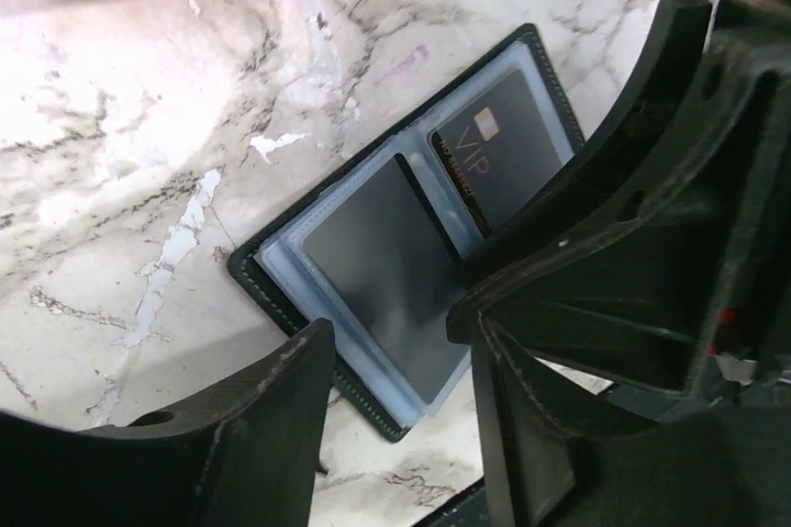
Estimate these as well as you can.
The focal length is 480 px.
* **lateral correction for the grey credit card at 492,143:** right
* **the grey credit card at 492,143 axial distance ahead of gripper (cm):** 8.4
